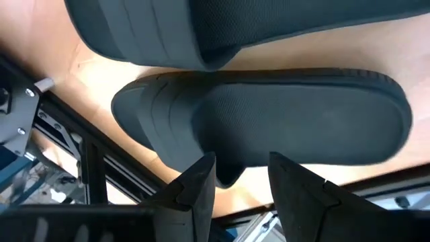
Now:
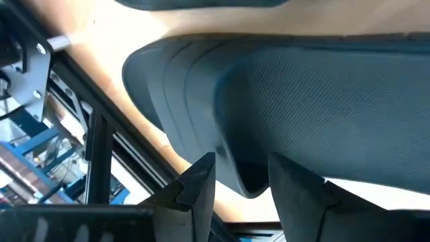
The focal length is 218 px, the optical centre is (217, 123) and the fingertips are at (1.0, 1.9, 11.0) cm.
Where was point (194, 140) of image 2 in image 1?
[178, 153]
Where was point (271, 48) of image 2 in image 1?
[224, 83]
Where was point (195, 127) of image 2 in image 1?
[178, 143]
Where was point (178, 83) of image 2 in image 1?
[161, 114]
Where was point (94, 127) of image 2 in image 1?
[86, 153]
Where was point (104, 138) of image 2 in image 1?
[96, 161]
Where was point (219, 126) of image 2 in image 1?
[197, 142]
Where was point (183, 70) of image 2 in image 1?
[165, 104]
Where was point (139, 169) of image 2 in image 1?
[129, 184]
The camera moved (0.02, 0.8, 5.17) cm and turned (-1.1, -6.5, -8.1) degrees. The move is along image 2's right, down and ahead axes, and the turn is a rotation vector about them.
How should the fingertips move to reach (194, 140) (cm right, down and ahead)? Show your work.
Same point in image 1: (178, 153)
Lens distortion: small
Corrected for the turn = (178, 153) rotated by (1.1, 6.5, 8.1) degrees = (200, 144)
Parallax in x = 200 - 194 = 6 px, too small to triangulate
Depth by eye ≈ 14.3 cm
Right of the camera = (x - centre x) · depth / focal length = (194 - 217) · 14.3 / 218 = -1.5 cm
Down from the camera = (y - centre y) · depth / focal length = (140 - 123) · 14.3 / 218 = 1.1 cm
Offset = (right, down, depth) - fingertips = (-1.5, 1.1, 14.3) - (1.0, 1.9, 11.0) = (-2.5, -0.8, 3.3) cm
Would the fingertips close on that exact spot? no
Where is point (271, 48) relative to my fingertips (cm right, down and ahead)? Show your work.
Same point in image 1: (224, 83)
Lens distortion: small
Corrected for the turn = (224, 83) rotated by (1.1, 6.5, 8.1) degrees = (255, 81)
Parallax in y = 81 - 48 = 33 px
Pixels from centre = 81 - 123 = -42 px
Depth = (focal length · move down - pixels from centre · move ahead) / parallax = (218 · 0.8 - (-42) · 5.17) / 33 = (174.4 - (-217.14)) / 33 = 391.54 / 33 = 11.9 cm
Right of the camera = (x - centre x) · depth / focal length = (271 - 217) · 11.9 / 218 = 2.9 cm
Down from the camera = (y - centre y) · depth / focal length = (48 - 123) · 11.9 / 218 = -4.1 cm
Offset = (right, down, depth) - fingertips = (2.9, -4.1, 11.9) - (1.0, 1.9, 11.0) = (1.9, -6.0, 0.9) cm
Would the fingertips close on that exact spot? no
